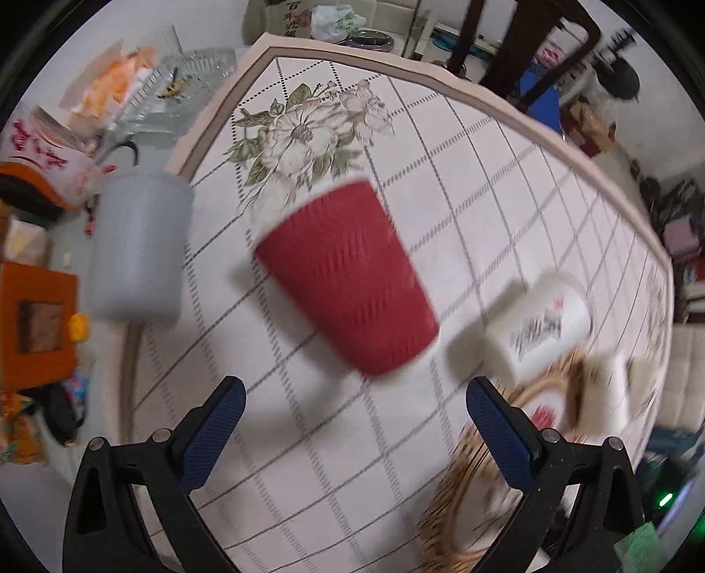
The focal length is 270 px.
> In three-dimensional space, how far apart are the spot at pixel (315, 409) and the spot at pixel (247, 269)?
About 130 millimetres
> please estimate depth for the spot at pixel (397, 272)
About 151 millimetres
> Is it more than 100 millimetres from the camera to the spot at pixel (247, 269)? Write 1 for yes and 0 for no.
1
